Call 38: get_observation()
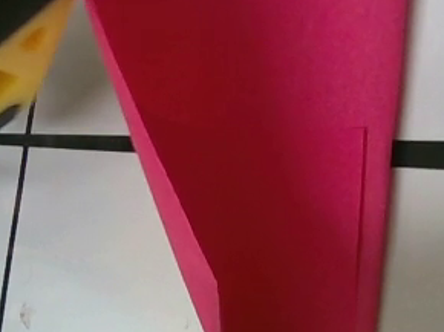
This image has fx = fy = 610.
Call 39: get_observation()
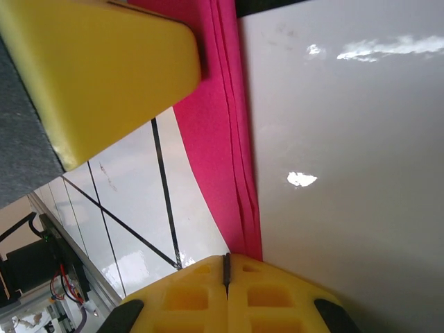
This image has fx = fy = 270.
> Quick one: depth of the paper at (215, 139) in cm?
Approx. 7.8 cm.
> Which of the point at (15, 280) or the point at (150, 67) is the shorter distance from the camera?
The point at (150, 67).
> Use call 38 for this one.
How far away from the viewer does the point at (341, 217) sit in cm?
Approx. 9.4 cm.
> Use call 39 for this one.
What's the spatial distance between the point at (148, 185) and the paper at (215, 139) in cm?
Approx. 6.1 cm.
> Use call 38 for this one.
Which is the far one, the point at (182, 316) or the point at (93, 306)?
The point at (93, 306).
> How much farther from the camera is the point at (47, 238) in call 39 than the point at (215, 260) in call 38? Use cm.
29.9 cm.
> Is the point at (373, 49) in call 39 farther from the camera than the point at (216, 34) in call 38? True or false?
False.
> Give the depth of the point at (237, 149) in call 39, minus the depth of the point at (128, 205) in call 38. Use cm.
-6.6 cm.
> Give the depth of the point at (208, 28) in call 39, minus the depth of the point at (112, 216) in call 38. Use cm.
-7.7 cm.
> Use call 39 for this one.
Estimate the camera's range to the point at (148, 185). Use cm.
Approx. 12.8 cm.
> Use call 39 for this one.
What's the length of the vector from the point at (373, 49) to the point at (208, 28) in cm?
Approx. 3.8 cm.
